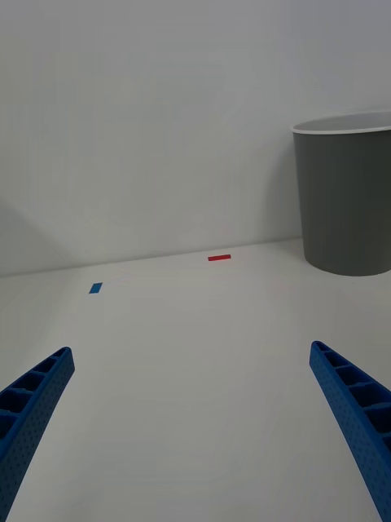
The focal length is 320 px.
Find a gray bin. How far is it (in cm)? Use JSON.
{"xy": [344, 178], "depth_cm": 42.7}
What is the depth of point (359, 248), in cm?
47.8
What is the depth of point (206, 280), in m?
0.560
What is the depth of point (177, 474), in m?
0.272
